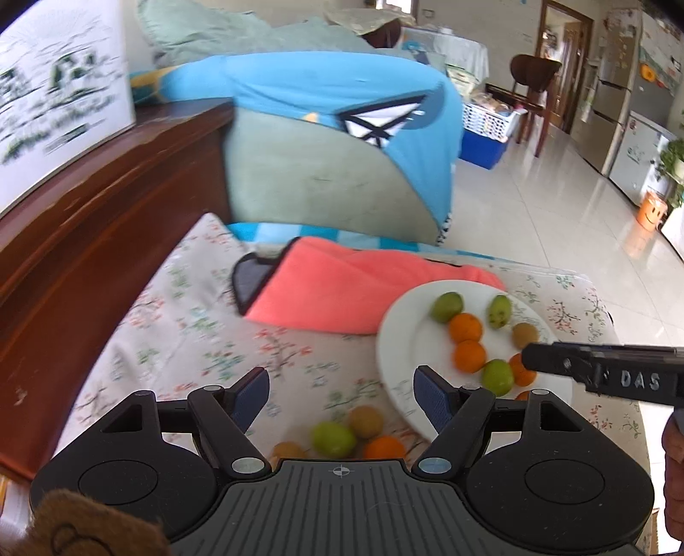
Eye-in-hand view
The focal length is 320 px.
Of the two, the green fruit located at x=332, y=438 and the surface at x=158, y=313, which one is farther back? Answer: The surface at x=158, y=313.
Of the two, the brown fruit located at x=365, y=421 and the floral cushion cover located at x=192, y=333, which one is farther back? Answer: The floral cushion cover.
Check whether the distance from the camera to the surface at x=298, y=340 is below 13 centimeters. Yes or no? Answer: No.
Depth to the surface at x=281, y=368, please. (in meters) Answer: ~0.27 meters.
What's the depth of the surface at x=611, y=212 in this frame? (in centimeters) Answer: ~150 centimeters.
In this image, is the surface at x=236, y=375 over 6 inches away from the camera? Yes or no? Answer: Yes.
